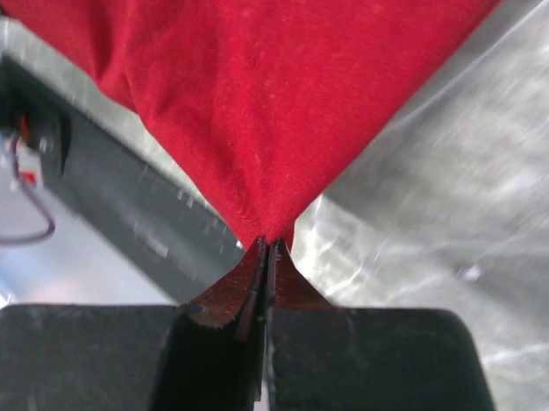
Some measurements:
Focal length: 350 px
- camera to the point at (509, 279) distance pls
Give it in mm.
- Its depth is about 158 mm.
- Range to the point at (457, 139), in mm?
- It's about 150 mm away.
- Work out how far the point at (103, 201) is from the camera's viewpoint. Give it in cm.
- 34.0 cm or so.
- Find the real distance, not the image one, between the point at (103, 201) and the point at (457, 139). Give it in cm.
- About 31.4 cm, straight-line.
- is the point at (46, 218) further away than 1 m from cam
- no
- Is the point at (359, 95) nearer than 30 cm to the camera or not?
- yes
